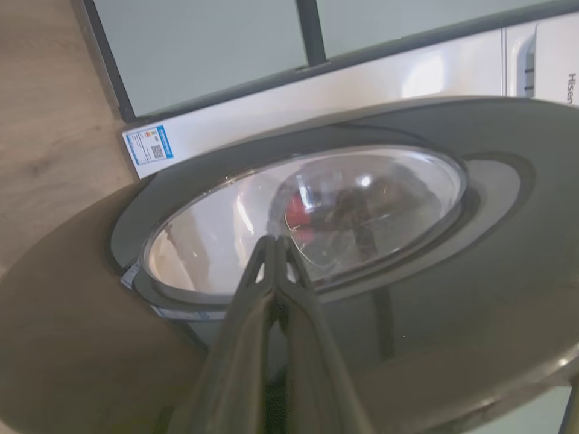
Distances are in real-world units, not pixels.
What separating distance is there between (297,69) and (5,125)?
1.631ft

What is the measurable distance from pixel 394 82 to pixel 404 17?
8.2 centimetres

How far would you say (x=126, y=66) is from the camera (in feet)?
1.783

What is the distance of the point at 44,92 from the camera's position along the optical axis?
528 mm

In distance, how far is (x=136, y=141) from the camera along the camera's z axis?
23.76 inches

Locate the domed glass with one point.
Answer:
[237,229]

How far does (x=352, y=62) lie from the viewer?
0.425 metres

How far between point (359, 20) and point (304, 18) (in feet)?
0.263

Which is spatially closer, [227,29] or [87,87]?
[227,29]

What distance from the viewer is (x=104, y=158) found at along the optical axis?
0.628m

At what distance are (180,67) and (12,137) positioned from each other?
31.1 centimetres

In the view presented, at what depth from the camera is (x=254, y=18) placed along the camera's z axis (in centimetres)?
44.3

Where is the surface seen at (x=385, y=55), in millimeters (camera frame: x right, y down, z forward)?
(135, -227, 408)

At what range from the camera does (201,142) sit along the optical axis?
557 mm

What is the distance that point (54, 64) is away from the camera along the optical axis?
547 mm

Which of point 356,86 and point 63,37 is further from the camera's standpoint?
point 63,37

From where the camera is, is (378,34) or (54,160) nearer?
(378,34)

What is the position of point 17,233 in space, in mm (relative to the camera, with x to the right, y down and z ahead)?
(-454, 28, 471)
